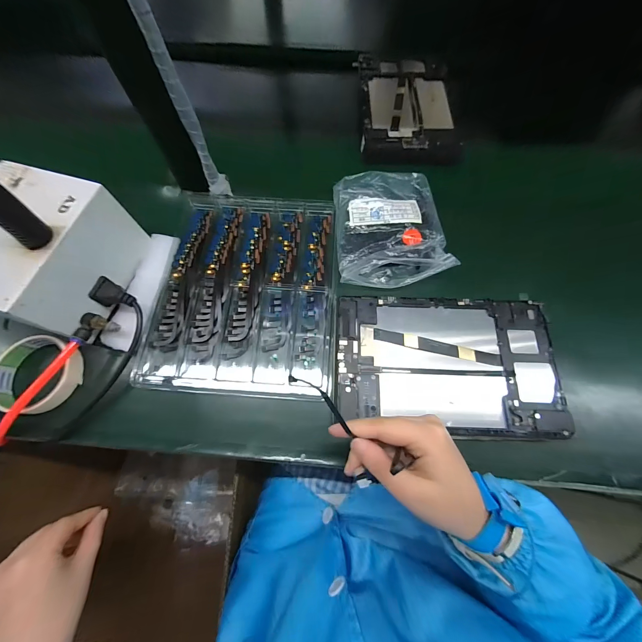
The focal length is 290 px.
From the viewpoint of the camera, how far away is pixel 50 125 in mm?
1008

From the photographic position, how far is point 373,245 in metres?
0.377

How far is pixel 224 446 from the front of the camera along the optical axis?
0.307 meters

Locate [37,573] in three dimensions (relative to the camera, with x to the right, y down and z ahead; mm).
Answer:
(-214, 190, 215)

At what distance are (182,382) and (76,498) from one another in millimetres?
564

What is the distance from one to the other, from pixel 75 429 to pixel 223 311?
0.199 metres

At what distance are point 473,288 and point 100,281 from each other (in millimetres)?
593

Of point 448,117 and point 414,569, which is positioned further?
point 448,117

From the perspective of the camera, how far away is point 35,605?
210mm

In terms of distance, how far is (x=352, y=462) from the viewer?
0.727ft

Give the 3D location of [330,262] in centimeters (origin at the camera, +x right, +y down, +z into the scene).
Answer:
(1.3, -7.7, 37.7)

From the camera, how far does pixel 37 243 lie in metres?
0.268

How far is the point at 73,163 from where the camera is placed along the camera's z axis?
1119 mm

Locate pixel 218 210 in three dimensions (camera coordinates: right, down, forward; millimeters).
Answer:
(-144, -155, 401)

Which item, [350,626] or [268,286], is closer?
[350,626]

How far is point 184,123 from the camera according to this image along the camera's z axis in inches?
12.69

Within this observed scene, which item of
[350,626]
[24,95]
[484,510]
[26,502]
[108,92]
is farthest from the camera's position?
[108,92]

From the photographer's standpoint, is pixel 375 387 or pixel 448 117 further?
pixel 448 117

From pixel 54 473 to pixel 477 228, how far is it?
36.98 inches

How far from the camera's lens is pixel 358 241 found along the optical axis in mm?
381

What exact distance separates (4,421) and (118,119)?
1292mm

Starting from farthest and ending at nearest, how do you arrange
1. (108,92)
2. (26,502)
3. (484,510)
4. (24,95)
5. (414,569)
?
1. (108,92)
2. (24,95)
3. (26,502)
4. (414,569)
5. (484,510)

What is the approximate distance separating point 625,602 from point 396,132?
0.576 m
